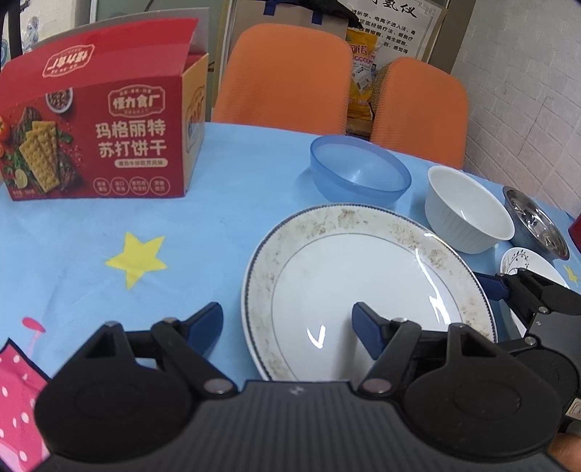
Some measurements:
[request] Which of these is closer to the viewer: the surface at (153, 292) or the surface at (73, 201)?
[reply] The surface at (153, 292).
[request] Range to the surface at (325, 163)?
[reply] Roughly 27.5 cm.
[request] depth of the surface at (109, 307)
[reply] Roughly 14.0 cm.
[request] Taking 10 cm as the threshold, is the surface at (344, 180) beyond it from the camera?
[reply] Yes.
